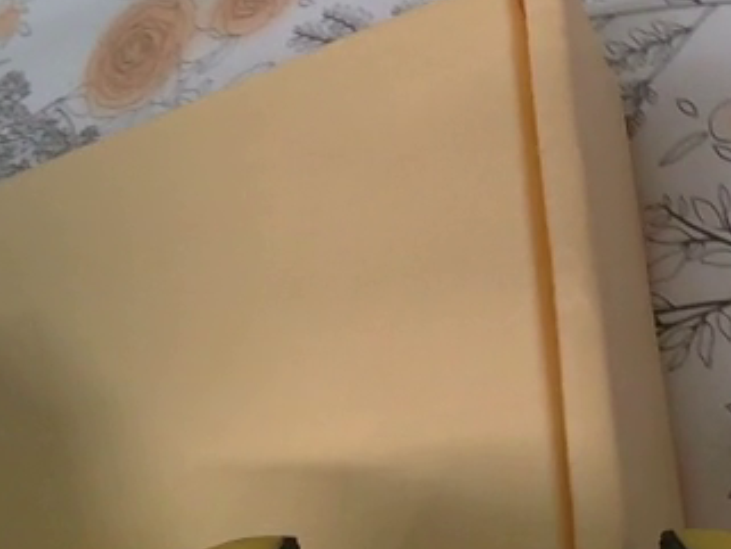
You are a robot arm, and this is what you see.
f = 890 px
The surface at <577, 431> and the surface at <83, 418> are 3.2 inches apart.
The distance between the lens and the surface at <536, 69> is 4.6 inches.
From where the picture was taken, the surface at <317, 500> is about 4.3 inches away.
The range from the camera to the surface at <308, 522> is 4.3 inches.
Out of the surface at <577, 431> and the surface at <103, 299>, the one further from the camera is the surface at <103, 299>.
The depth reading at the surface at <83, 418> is 5.6 inches.
